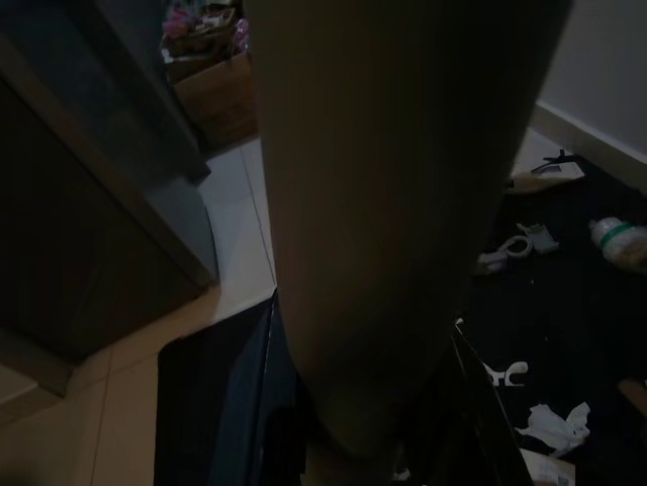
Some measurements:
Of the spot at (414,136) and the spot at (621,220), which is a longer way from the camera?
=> The spot at (621,220)
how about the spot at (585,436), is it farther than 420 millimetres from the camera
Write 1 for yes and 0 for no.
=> 1
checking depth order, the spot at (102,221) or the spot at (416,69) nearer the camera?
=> The spot at (416,69)
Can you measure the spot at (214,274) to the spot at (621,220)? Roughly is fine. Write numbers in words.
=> Nine hundred sixty-four millimetres
